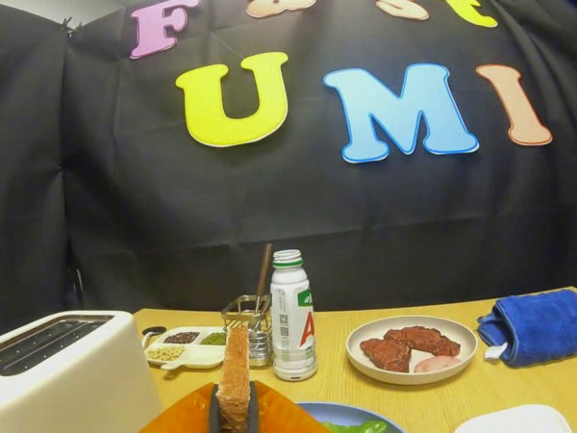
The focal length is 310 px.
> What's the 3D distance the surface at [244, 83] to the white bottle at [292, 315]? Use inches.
I get 26.4 in.
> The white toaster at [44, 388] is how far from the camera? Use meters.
0.114 m.
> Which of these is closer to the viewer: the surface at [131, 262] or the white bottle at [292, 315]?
The white bottle at [292, 315] is nearer the lens.
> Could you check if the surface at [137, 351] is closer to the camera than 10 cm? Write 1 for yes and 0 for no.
0
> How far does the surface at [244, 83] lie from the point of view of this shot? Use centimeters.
74.4 cm from the camera.
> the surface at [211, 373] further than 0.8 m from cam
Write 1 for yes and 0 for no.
0
